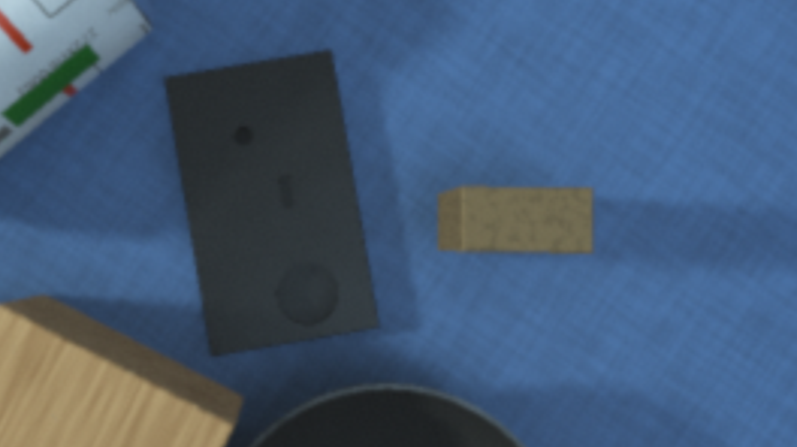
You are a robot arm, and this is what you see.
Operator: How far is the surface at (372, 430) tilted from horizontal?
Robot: 38°
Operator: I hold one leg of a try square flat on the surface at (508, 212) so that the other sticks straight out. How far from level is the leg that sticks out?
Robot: 90°
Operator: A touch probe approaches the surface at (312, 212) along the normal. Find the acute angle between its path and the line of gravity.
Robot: 0°
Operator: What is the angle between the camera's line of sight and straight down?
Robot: 6°
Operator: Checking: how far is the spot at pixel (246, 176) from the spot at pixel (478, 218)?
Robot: 0.09 m
